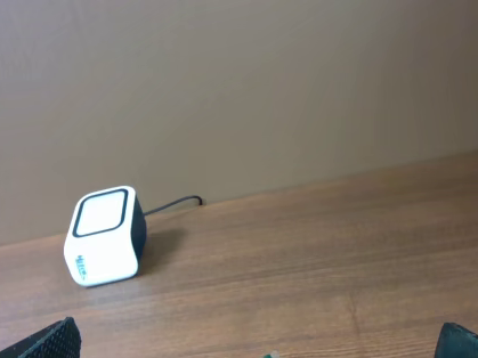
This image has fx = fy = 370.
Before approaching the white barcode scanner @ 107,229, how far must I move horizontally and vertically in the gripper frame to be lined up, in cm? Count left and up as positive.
(+19, -15)

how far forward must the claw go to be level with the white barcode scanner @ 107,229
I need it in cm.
34

